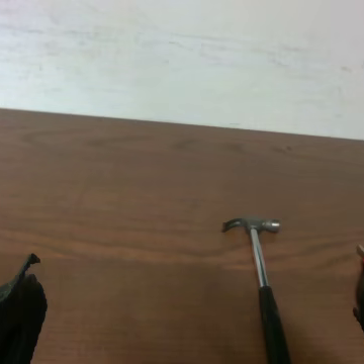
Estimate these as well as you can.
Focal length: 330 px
> I need to center on the hammer @ (262, 273). Shift left or right?
Right
